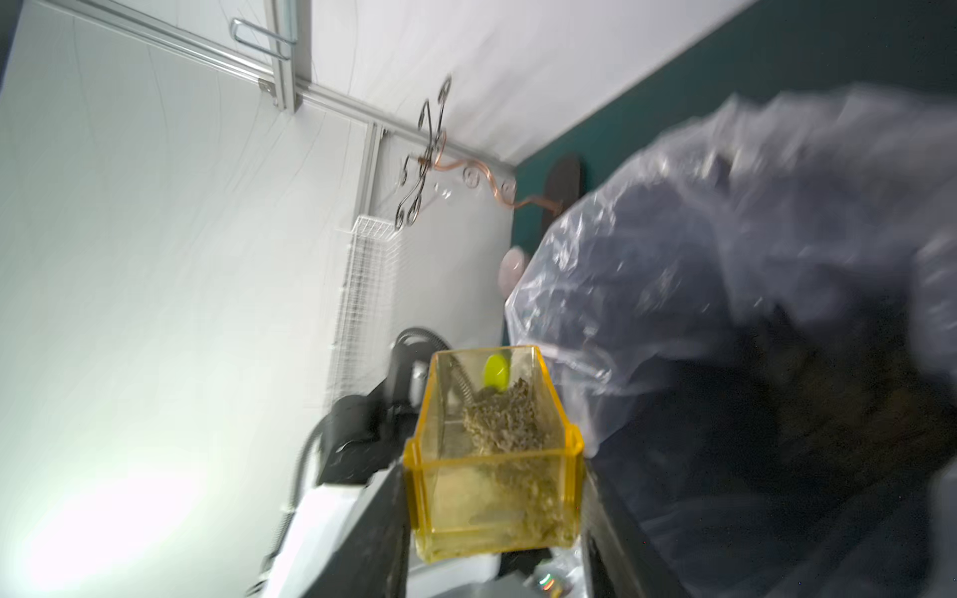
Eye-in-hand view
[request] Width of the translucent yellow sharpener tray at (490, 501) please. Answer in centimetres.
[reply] 4.7 cm
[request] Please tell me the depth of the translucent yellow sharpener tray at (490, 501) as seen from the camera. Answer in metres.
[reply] 0.087 m
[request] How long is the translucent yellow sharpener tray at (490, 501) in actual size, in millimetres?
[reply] 68 mm
